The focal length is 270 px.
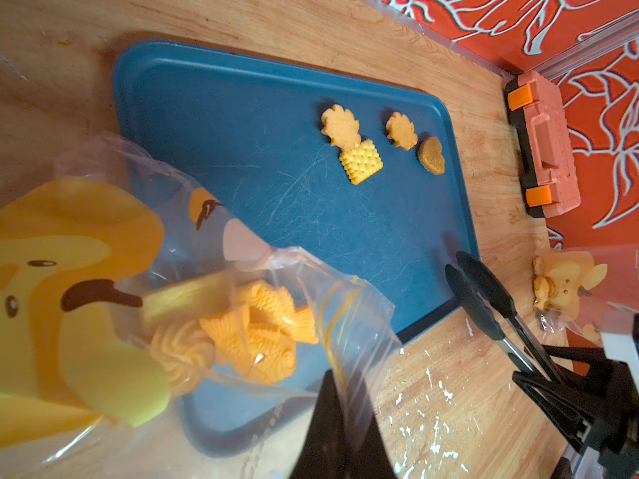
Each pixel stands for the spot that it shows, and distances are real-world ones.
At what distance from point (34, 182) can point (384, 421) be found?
1.037 feet

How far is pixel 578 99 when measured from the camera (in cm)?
54.4

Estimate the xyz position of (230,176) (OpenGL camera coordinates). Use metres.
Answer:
(-0.066, 0.045, -0.210)

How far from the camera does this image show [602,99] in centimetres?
51.2

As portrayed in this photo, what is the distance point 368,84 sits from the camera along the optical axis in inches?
11.47

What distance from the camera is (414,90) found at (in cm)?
33.4

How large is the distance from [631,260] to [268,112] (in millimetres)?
571

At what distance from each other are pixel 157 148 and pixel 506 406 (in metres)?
0.53

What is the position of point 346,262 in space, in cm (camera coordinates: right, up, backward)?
(2.7, -2.0, -25.7)

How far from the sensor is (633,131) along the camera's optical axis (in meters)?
0.48

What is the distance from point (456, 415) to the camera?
32.6cm

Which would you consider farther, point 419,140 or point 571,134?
point 571,134

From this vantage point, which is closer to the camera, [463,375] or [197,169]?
[197,169]

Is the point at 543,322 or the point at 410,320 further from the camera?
the point at 543,322

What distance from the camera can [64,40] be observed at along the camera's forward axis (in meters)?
0.17

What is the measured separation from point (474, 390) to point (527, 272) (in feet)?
0.87

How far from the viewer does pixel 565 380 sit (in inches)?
10.98
